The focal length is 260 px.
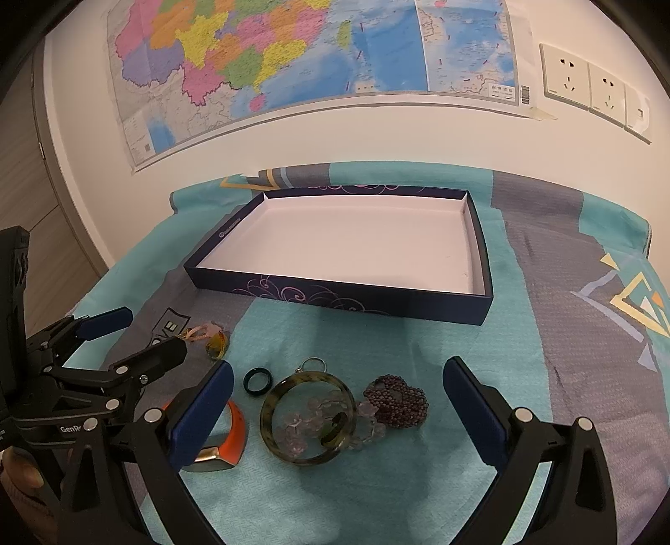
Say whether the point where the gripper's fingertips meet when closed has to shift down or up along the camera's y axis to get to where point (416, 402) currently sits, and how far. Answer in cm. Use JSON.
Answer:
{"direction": "down", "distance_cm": 3.2}

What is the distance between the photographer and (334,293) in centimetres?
19.7

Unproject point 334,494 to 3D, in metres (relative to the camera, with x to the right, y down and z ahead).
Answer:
(-0.001, 0.113, 0.109)

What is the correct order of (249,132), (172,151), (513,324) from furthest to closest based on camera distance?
(172,151), (249,132), (513,324)

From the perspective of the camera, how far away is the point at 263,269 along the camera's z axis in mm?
267

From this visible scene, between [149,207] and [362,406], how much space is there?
83.9 centimetres

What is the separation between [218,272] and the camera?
23.0 cm

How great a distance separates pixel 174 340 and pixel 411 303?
161 mm

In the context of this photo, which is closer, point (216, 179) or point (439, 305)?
point (439, 305)

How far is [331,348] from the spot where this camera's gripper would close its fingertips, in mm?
56

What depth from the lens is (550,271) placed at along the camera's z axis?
0.196m

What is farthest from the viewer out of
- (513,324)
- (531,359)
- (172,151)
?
(172,151)

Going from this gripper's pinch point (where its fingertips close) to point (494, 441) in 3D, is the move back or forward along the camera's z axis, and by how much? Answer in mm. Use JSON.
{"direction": "back", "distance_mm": 71}

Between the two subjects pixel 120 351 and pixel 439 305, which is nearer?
pixel 439 305

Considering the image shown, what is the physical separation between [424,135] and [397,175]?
7.8 centimetres

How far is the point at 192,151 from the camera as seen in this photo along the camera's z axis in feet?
1.458

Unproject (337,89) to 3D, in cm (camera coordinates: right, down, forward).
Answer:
(0.2, -29.9, 29.8)

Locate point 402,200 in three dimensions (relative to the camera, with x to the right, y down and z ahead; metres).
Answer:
(0.084, -0.116, 0.309)

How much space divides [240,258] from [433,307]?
0.735ft

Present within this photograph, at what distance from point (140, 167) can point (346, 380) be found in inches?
30.94

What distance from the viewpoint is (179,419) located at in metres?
0.063

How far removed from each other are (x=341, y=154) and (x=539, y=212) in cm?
33.1

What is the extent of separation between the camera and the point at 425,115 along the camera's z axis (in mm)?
290

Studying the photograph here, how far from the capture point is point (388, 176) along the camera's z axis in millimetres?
355

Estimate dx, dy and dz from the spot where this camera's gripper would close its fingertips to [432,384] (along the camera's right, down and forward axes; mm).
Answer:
(61, 24, 21)

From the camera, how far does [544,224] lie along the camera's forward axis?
261 mm
